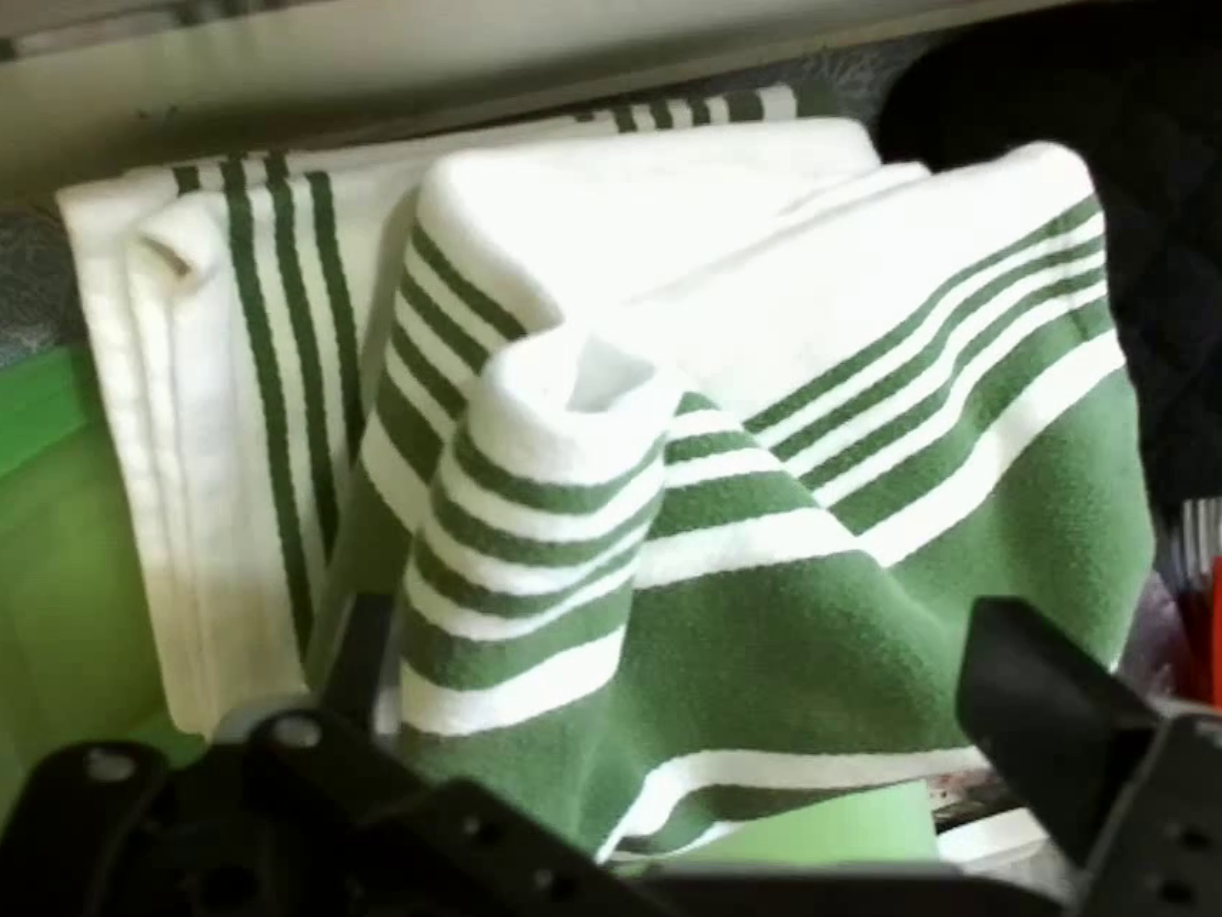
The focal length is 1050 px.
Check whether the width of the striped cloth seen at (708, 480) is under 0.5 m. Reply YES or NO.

YES.

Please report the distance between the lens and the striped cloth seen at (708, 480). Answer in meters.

0.262

